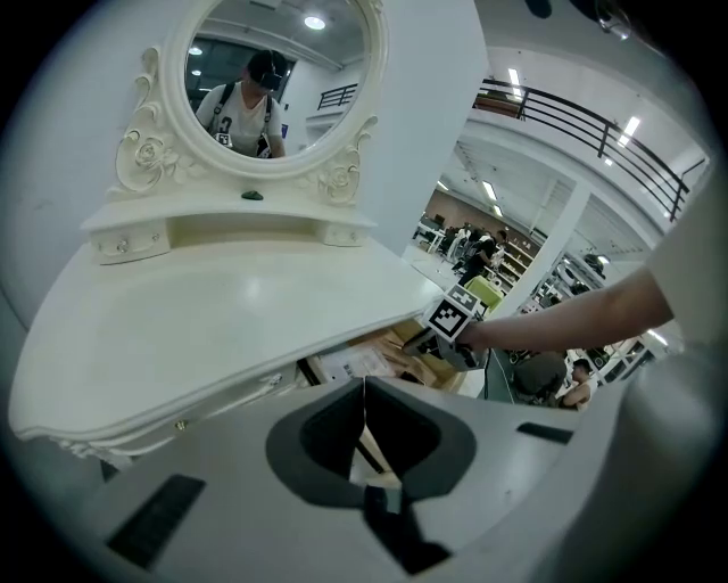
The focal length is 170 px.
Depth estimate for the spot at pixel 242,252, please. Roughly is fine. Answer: About 0.33 m.
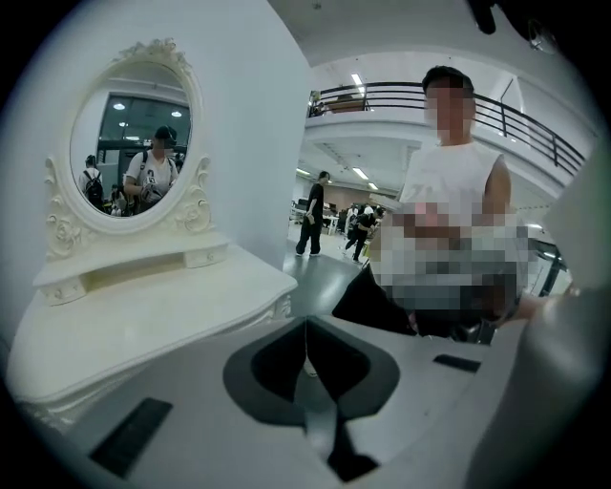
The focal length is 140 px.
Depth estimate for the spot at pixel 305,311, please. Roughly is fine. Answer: About 1.49 m.
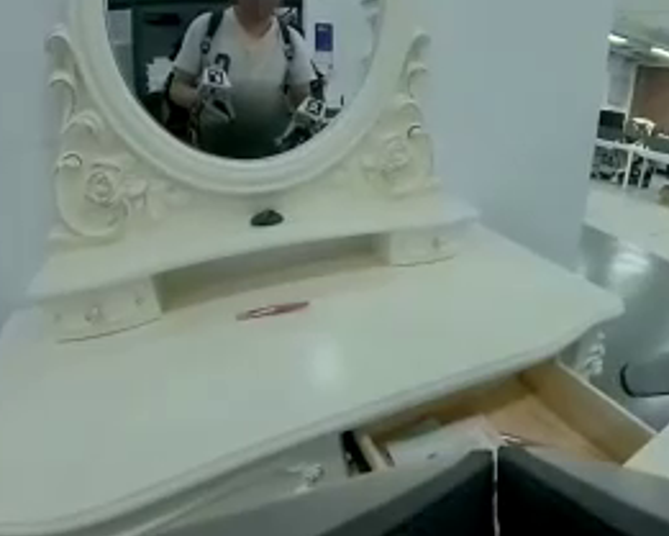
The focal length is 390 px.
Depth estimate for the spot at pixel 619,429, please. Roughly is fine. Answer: About 0.40 m.
